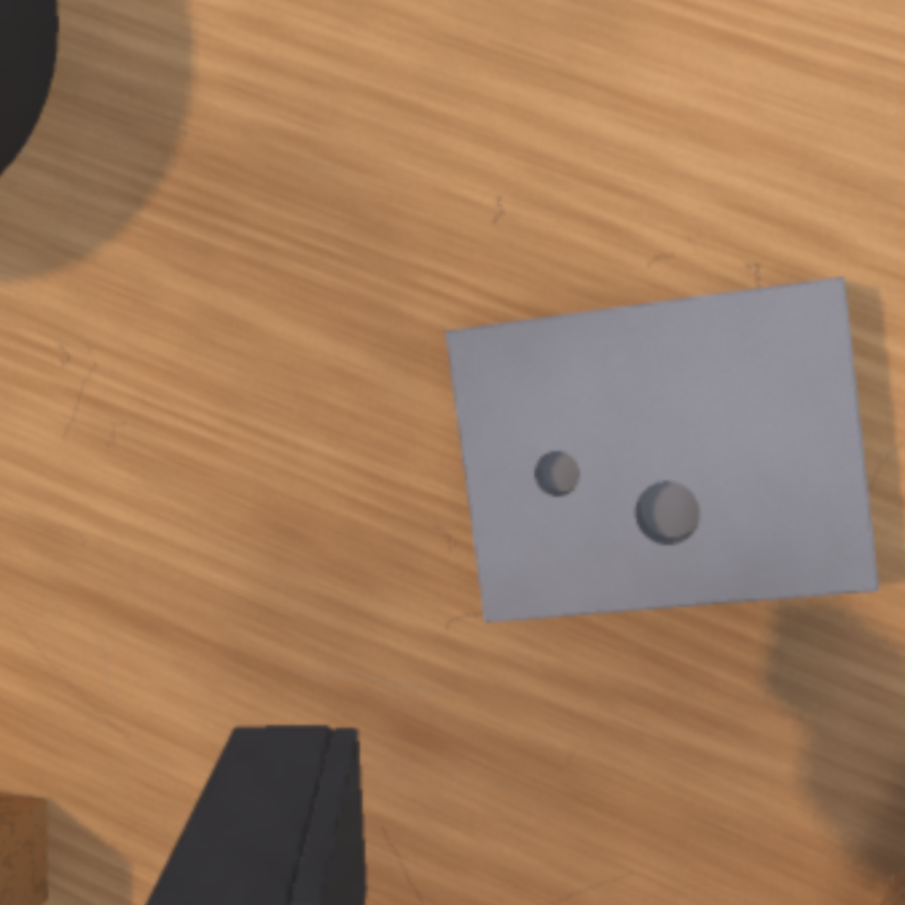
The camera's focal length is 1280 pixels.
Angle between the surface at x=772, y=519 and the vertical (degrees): 90
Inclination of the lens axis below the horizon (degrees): 73
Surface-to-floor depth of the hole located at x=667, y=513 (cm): 0.7
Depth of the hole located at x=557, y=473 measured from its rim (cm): 0.6
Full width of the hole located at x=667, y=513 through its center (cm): 1.1
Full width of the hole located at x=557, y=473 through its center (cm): 0.8
